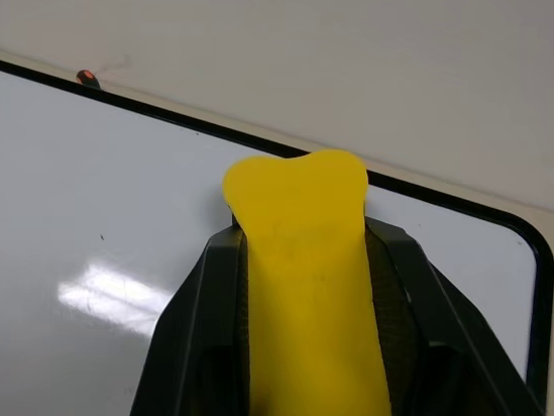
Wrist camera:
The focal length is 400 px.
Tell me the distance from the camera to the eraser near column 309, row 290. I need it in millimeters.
89 millimeters.

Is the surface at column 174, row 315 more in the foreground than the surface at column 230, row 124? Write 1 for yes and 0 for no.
1

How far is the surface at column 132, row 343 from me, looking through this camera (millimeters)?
106 millimeters.

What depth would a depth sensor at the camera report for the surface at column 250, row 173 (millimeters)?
102 millimeters.

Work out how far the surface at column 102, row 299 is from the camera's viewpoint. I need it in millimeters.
110 millimeters.

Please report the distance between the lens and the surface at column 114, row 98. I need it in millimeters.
141 millimeters.

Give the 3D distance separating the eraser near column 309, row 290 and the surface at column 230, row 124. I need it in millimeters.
81 millimeters.

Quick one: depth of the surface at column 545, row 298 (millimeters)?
108 millimeters.

